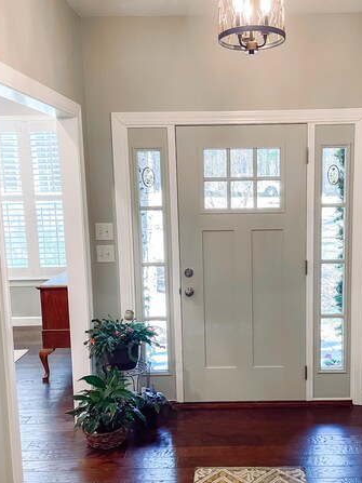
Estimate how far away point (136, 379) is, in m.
3.155
